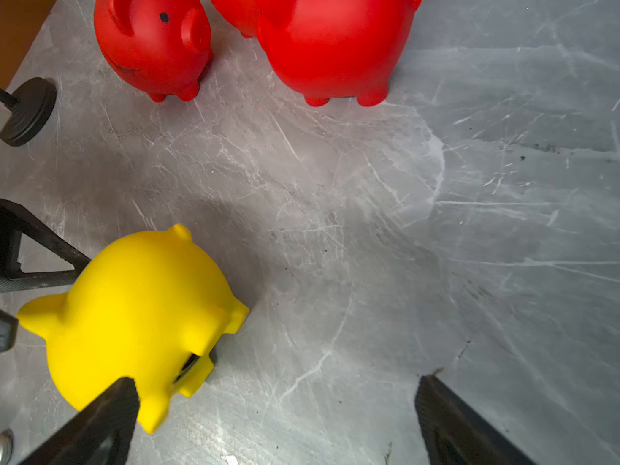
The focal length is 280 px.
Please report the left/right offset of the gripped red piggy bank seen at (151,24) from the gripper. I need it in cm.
11.6 centimeters left.
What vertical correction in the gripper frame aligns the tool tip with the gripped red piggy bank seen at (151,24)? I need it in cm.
12.9 centimeters up.
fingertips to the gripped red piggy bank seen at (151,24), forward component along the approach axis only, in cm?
About 24.4 centimeters.
